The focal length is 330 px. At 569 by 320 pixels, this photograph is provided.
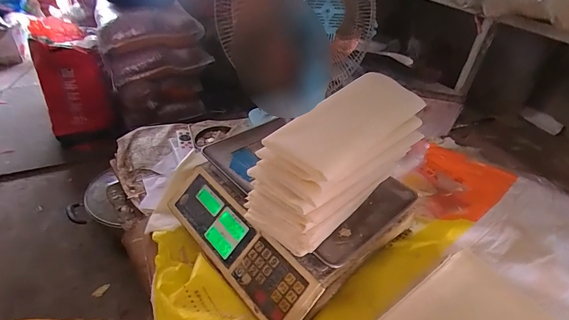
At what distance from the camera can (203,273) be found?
512mm

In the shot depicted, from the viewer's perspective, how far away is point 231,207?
554 millimetres

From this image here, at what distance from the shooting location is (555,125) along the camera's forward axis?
109.2cm

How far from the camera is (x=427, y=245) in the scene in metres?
0.591

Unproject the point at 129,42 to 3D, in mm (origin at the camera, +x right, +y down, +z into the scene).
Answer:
(-687, -519, 1440)

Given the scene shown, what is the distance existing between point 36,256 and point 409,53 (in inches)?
63.03

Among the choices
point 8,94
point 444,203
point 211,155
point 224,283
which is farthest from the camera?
point 8,94

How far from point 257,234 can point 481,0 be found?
2.479 feet

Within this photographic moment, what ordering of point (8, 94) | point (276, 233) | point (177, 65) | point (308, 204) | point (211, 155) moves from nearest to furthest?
point (308, 204) → point (276, 233) → point (211, 155) → point (177, 65) → point (8, 94)

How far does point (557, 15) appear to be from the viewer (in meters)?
0.646

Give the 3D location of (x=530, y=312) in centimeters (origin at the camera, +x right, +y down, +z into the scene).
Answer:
(37.3, 23.1, 49.3)

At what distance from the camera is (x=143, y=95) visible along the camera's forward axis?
1500mm

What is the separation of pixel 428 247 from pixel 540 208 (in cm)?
30.9

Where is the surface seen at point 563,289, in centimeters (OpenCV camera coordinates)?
(46.0, 21.4, 53.6)

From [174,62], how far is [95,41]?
32.8cm

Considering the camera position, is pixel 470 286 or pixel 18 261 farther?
pixel 18 261

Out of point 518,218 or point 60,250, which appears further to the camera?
point 60,250

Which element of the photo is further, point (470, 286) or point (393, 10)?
point (393, 10)

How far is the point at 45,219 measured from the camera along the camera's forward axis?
48.16 inches

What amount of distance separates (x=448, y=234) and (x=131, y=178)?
2.297 feet

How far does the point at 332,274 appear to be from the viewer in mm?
457

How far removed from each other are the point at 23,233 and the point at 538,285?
1.525 meters

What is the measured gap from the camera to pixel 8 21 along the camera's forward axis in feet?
6.903
